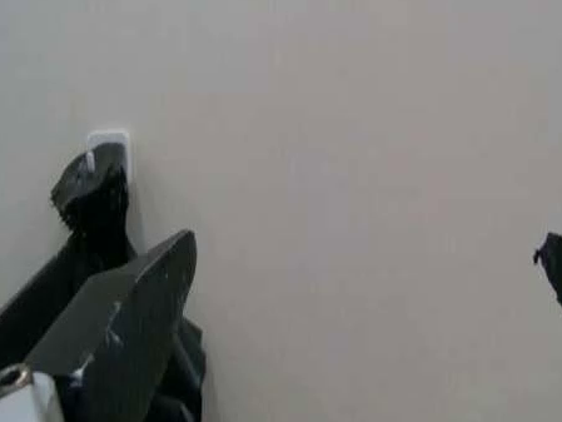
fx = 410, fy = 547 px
Operator: Tell me if the spot at (367, 39) is beyond 91 cm from the camera.
Robot: No.
Operator: Would you say the spot at (193, 338) or the spot at (134, 70) is farther from the camera? Tell me briefly.
Robot: It would be the spot at (134, 70).
Operator: What's the camera's distance to the spot at (114, 92)? Tell me briefly.
Robot: It's 49.1 cm away.
Operator: Estimate, in the real 3D scene, the distance from the spot at (193, 338) to the spot at (258, 184). Tell me briefly.
Robot: Around 14.1 cm, point to point.
Operator: For this image, determine the depth of the spot at (344, 367). Tell me briefly.
Robot: It's roughly 42.6 cm from the lens.
